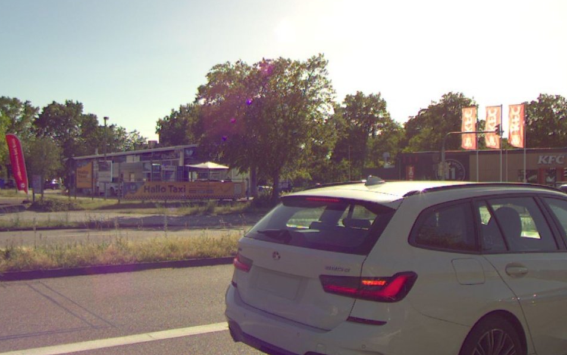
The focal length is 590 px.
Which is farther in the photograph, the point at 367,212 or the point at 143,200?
the point at 143,200

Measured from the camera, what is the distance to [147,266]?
29.8ft

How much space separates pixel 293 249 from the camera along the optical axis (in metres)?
3.71

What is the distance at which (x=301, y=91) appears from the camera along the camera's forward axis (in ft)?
110

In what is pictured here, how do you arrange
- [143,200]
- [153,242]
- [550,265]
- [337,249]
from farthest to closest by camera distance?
[143,200] > [153,242] > [550,265] > [337,249]

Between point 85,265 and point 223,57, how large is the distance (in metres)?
23.5

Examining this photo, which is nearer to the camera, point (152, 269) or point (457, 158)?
point (152, 269)

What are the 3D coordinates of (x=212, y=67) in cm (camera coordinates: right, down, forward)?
(-408, -601, 3286)

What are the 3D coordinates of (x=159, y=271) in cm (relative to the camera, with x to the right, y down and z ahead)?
(-188, 137, 871)

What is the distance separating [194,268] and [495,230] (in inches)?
219

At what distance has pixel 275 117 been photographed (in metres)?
35.9

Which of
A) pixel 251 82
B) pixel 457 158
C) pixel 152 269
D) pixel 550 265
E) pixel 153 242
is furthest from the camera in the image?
pixel 457 158

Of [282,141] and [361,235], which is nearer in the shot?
[361,235]

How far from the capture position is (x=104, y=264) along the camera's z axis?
8773 mm

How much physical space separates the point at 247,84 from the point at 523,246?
28466 mm

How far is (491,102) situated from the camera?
6025 centimetres

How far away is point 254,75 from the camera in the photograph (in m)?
33.5

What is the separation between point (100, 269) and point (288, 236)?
5640 mm

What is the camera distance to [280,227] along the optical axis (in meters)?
4.11

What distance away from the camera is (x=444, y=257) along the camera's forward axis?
3.75m

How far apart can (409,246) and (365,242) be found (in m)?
0.28

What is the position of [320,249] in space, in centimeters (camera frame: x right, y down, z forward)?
(21, 42, 362)

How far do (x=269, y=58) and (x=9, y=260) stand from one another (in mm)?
25658
